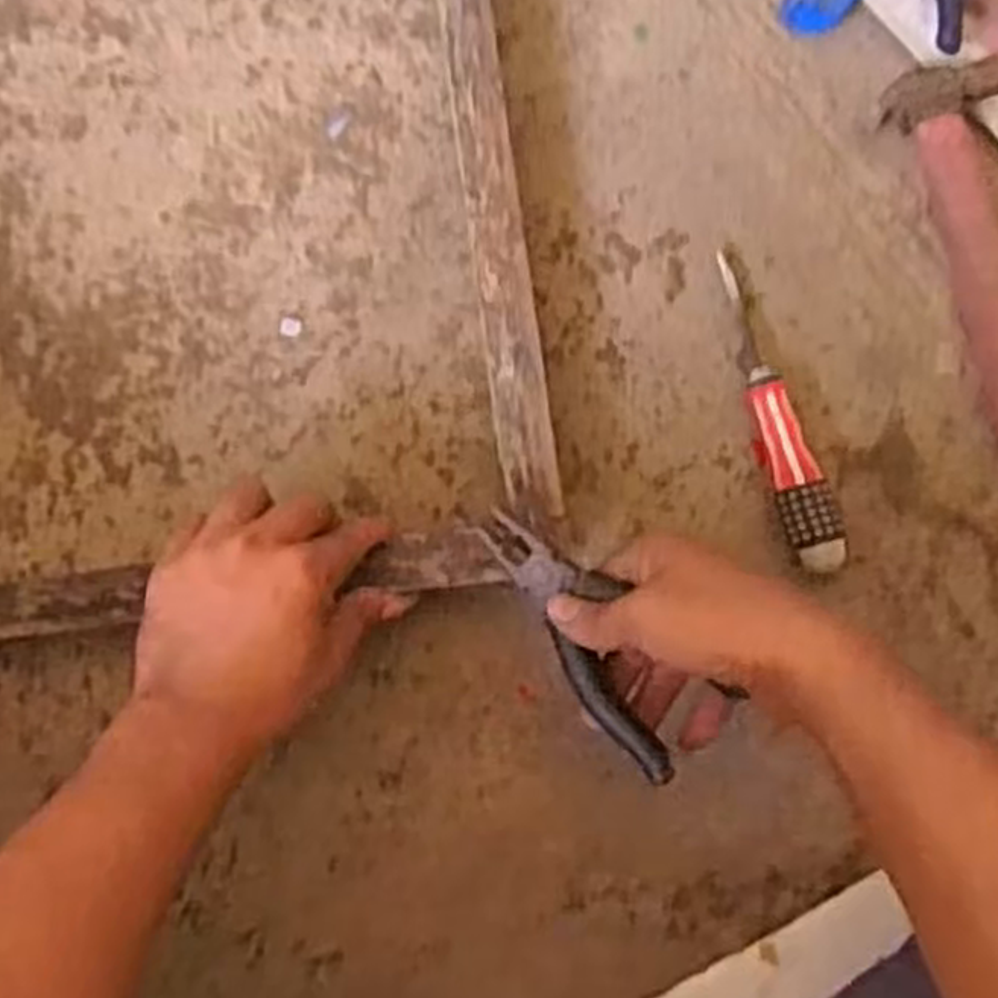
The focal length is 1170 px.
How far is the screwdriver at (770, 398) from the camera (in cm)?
64.3
